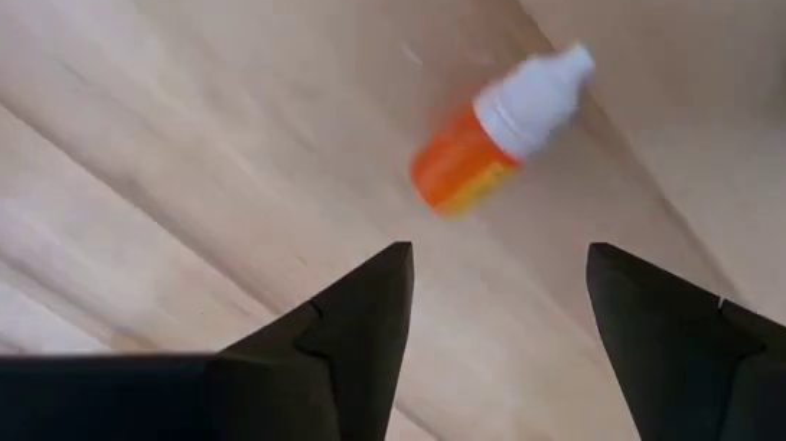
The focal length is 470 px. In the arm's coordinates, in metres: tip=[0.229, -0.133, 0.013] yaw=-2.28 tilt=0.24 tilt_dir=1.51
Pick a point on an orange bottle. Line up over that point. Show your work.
Orange bottle: pixel (501, 124)
Spot straight below the gripper: (514, 213)
Error right in the picture ≈ -0.003 m
Error up in the picture ≈ 0.031 m
Picture right, in the arm's axes = (cos(yaw), sin(yaw)) = (cos(-2.28), sin(-2.28)) = (-0.651, -0.759)
Picture up, in the arm's axes = (-sin(yaw), cos(yaw)) = (0.759, -0.651)
Move = error right * picture right + error up * picture up = -0.003 * (-0.651, -0.759) + 0.031 * (0.759, -0.651) = (0.025, -0.018) m
Goal = tip + move = (0.229, -0.133) + (0.025, -0.018) = (0.254, -0.151) m
Length of the move = sqrt(0.025^2 + (-0.018)^2) = 0.031 m
Lined up before moving (within 0.02 m)? 0.031 >= 0.02, so no
